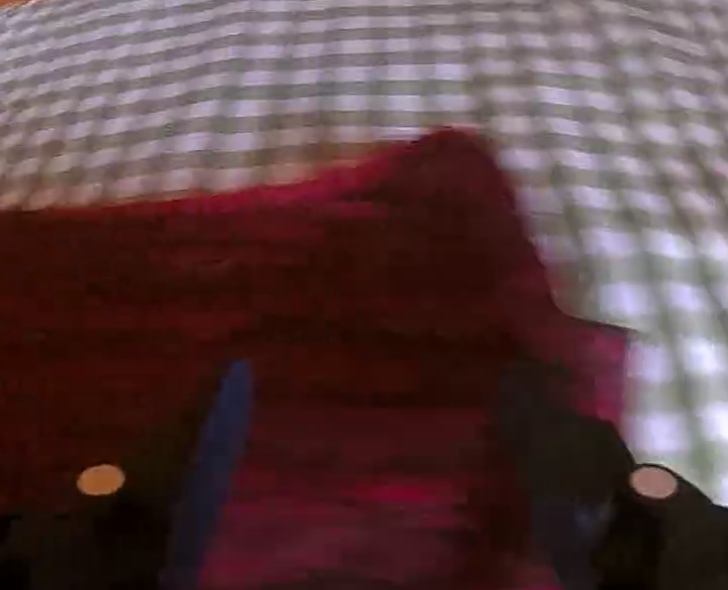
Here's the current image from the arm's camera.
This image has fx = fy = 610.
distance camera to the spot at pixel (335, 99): 33.5 centimetres
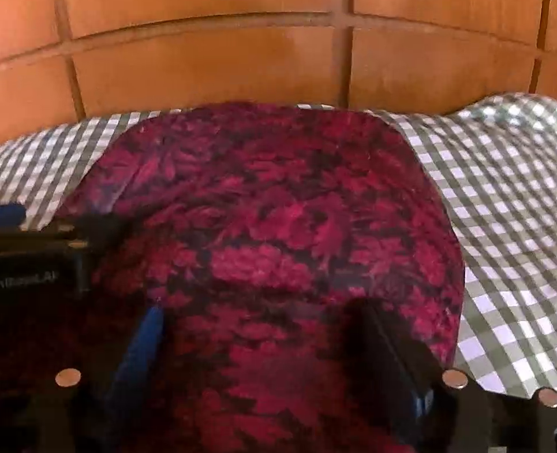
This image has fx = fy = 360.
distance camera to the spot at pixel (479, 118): 54.7 centimetres
